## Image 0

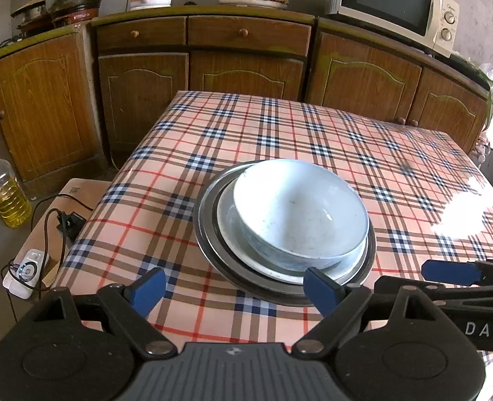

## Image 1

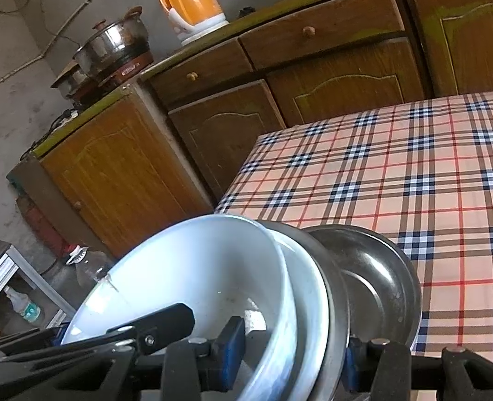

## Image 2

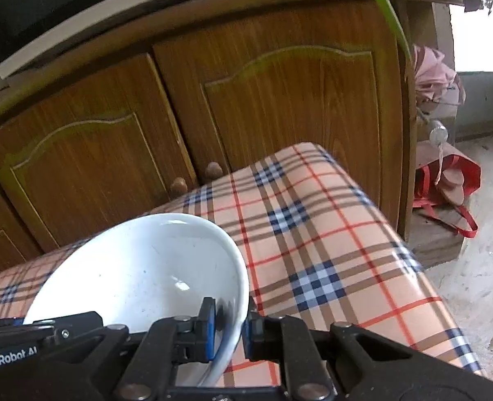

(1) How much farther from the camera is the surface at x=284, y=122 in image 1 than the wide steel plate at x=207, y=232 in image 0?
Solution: 0.667 meters
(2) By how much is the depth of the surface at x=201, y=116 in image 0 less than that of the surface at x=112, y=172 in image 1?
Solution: 0.574 meters
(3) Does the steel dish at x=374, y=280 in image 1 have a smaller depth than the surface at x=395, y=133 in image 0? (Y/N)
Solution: Y
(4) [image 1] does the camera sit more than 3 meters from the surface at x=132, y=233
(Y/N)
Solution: N
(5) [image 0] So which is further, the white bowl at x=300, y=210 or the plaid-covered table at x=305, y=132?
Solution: the plaid-covered table
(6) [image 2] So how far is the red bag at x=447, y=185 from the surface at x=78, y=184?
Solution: 0.886 meters
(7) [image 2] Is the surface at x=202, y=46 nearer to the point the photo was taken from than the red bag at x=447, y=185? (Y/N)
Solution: Y
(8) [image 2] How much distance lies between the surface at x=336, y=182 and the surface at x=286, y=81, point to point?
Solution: 0.176 meters
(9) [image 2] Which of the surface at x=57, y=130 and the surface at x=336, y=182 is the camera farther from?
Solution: the surface at x=57, y=130
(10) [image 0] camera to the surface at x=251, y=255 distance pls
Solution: 0.205 meters
